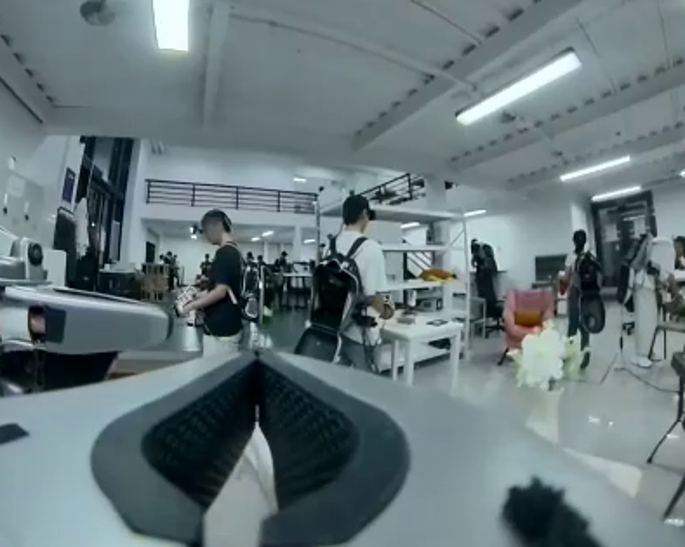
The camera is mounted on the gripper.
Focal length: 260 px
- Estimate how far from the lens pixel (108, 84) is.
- 1.322 metres
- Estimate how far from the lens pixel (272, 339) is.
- 3.268 metres
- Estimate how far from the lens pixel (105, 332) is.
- 0.098 metres
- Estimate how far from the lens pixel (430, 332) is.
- 1.963 metres
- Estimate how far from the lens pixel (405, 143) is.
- 3.375 metres
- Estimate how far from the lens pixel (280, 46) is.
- 1.465 metres
